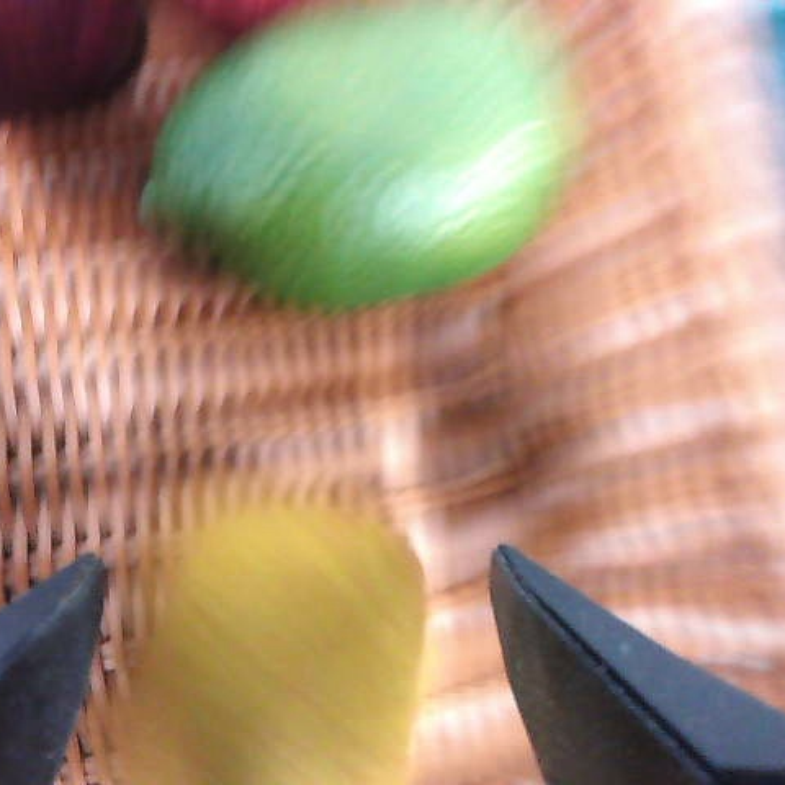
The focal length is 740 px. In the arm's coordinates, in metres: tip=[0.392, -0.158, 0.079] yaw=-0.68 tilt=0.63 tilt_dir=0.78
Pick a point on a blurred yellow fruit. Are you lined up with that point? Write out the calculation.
Blurred yellow fruit: at (280, 646)
Spot straight below the gripper: (306, 571)
Error right in the picture ≈ -0.004 m
Error up in the picture ≈ -0.011 m
Picture right, in the arm's axes = (cos(yaw), sin(yaw)) = (cos(-0.68), sin(-0.68)) = (0.778, -0.629)
Picture up, in the arm's axes = (-sin(yaw), cos(yaw)) = (0.629, 0.778)
Move = error right · picture right + error up · picture up = -0.004 · (0.778, -0.629) + (-0.011) · (0.629, 0.778) = (-0.010, -0.006) m
New position = tip + move = (0.392, -0.158) + (-0.010, -0.006) = (0.382, -0.164) m
Length of the move = √((-0.010)² + (-0.006)²) = 0.012 m
Lined up (within 0.02 m)? 0.012 < 0.02, so yes
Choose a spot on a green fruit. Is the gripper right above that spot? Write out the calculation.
Green fruit: at (362, 156)
Spot straight below the gripper: (306, 571)
Error right in the picture ≈ 0.009 m
Error up in the picture ≈ 0.068 m
Picture right, in the arm's axes = (cos(yaw), sin(yaw)) = (cos(-0.68), sin(-0.68)) = (0.778, -0.629)
Picture up, in the arm's axes = (-sin(yaw), cos(yaw)) = (0.629, 0.778)
Move = error right · picture right + error up · picture up = 0.009 · (0.778, -0.629) + 0.068 · (0.629, 0.778) = (0.050, 0.047) m
New position = tip + move = (0.392, -0.158) + (0.050, 0.047) = (0.442, -0.111) m
Length of the move = √(0.050² + 0.047²) = 0.069 m
Lined up (within 0.02 m)? 0.069 ≥ 0.02, so no
